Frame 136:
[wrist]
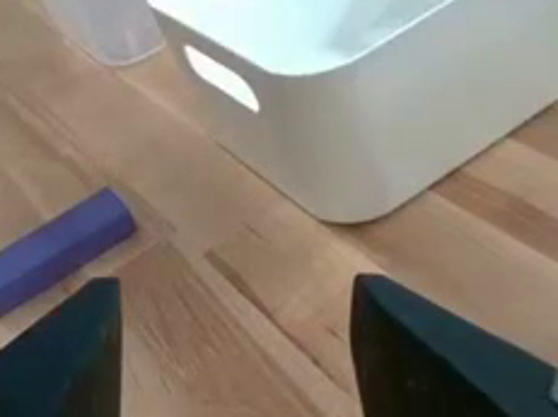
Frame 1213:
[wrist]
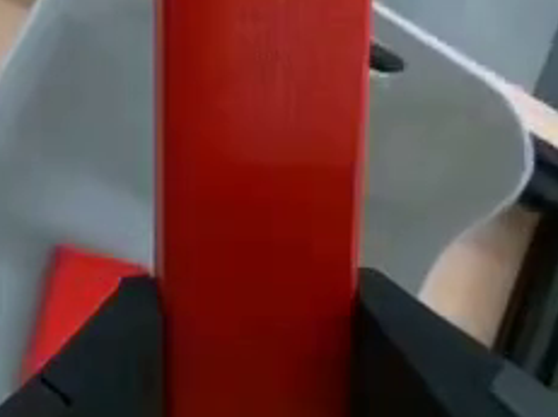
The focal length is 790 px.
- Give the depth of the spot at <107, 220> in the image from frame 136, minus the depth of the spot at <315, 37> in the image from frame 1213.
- 262 mm
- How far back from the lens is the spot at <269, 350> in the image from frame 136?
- 291 mm
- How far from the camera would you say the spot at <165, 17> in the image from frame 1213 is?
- 85 mm
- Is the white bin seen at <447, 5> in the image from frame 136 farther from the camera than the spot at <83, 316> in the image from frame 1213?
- yes
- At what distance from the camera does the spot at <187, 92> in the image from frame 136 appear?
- 440 mm
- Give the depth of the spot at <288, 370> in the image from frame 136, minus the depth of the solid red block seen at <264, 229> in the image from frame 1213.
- 192 mm
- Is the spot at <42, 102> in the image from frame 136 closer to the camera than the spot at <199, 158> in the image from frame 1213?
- no
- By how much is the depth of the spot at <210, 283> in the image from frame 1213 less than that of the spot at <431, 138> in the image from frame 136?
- 229 mm
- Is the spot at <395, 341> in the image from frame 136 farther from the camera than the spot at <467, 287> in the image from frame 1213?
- no
